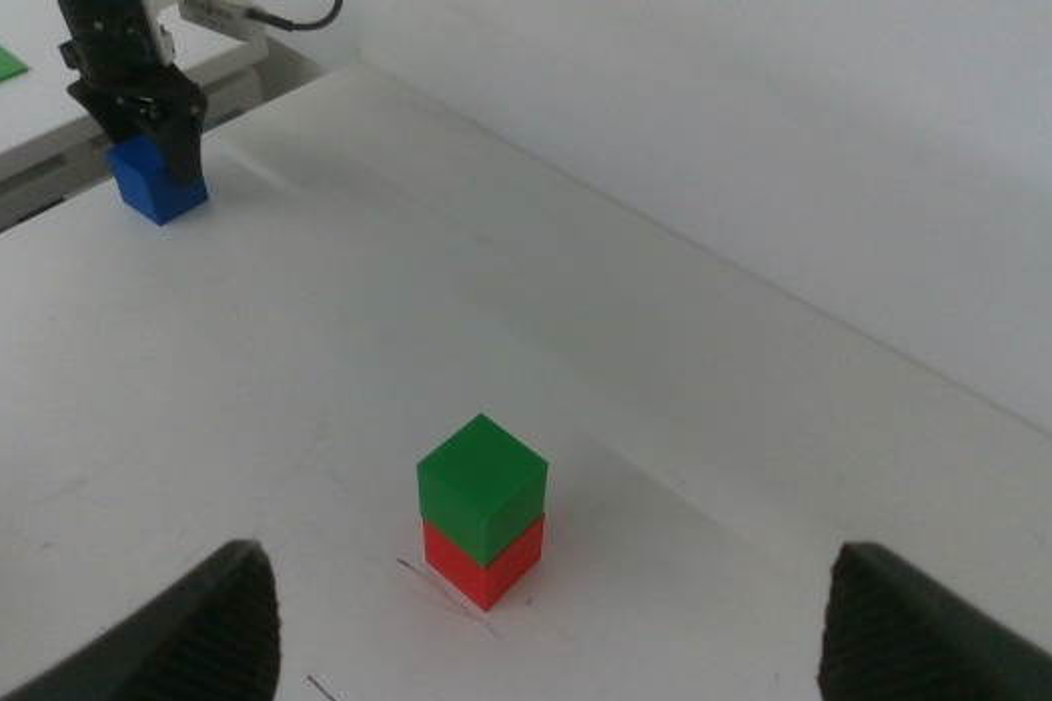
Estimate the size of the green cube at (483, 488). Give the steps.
Real size ~ 6.9 cm
Edge pixels: (436, 449), (529, 526)
Apparent size = sqrt((529 - 436)**2 + (526 - 449)**2) = 121 px
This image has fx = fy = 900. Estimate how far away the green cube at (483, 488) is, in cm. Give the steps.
Distance = focal length * real size / apparent size = 900 * 6.9 / 121 = 51.3 cm
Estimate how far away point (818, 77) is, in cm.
61.4
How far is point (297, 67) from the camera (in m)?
1.031
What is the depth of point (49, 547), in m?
0.554
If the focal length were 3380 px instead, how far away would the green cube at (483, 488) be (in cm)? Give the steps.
Distance = focal length * real size / apparent size = 3380 * 6.9 / 121 = 192.7 cm
